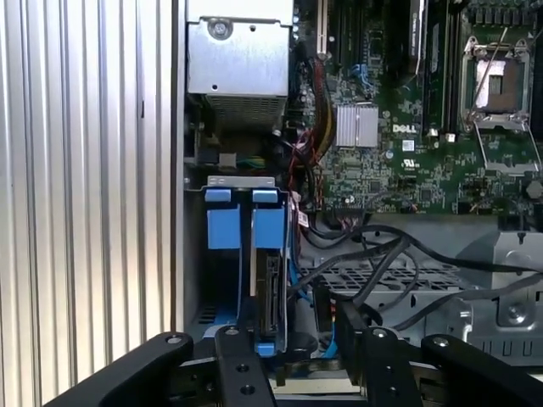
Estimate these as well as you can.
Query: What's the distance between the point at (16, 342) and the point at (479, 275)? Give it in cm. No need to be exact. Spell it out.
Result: Forty-eight centimetres.
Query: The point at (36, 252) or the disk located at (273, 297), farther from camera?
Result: The point at (36, 252).
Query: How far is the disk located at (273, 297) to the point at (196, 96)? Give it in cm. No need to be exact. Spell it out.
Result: Fourteen centimetres.
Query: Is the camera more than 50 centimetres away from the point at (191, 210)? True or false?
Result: False.
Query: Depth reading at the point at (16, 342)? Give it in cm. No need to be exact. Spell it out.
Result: Thirty-seven centimetres.
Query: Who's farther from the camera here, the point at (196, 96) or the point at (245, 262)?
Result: The point at (245, 262).
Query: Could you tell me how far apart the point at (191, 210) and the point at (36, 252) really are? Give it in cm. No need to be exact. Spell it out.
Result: Twenty-five centimetres.
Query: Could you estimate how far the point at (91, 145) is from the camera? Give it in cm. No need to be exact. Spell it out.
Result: Thirty-six centimetres.
